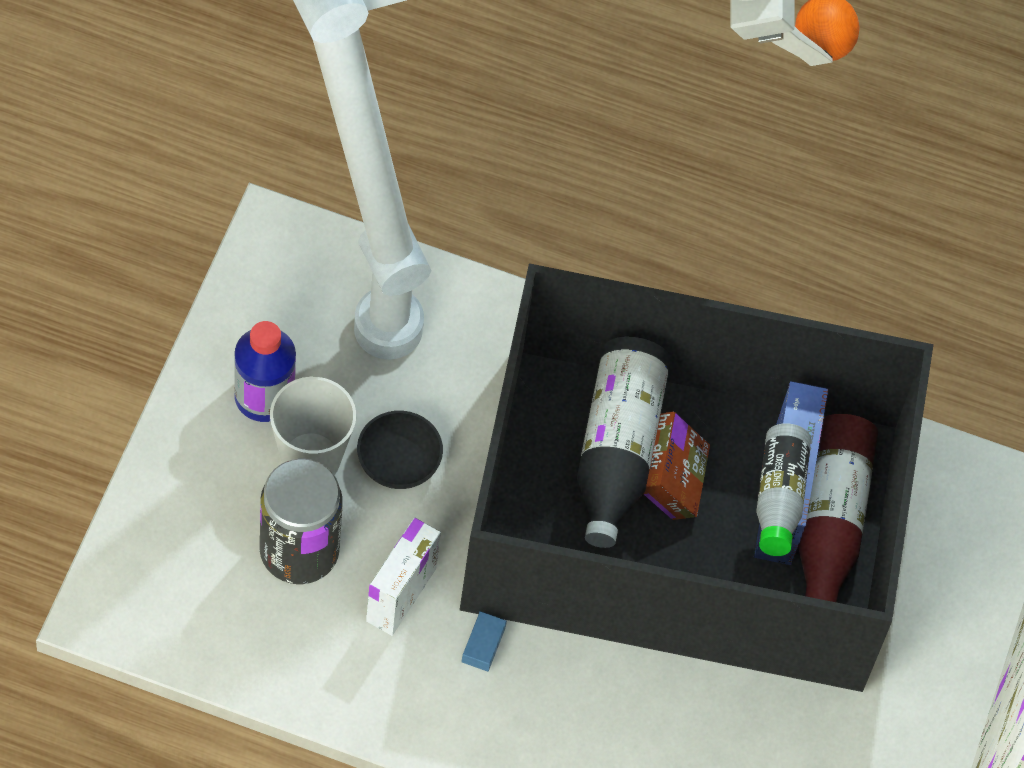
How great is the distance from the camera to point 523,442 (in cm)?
351.1

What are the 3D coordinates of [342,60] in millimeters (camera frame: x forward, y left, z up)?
(3025, 146, 278)

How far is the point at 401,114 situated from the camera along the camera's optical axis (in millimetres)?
4514

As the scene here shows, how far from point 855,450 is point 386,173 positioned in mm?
572

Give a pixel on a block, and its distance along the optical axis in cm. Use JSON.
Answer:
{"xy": [484, 641], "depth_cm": 338.9}

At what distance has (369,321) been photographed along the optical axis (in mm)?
3525

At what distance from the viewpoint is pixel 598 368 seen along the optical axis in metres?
3.556

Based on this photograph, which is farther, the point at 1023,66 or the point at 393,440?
the point at 1023,66

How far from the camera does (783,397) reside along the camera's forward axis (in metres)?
3.537

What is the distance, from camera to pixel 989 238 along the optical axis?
4.491 m

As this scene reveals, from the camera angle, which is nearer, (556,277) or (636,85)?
(556,277)

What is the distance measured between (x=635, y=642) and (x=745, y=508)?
0.188 metres

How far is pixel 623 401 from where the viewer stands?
341.3 centimetres

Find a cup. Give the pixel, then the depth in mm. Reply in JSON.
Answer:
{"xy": [313, 421], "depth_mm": 3480}

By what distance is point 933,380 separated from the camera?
4389 mm

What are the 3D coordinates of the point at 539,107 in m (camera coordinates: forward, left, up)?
(4.534, -0.035, 0.357)

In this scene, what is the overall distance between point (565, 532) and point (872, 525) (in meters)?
0.307

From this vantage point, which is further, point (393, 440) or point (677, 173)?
point (677, 173)

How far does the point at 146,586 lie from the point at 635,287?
556 mm
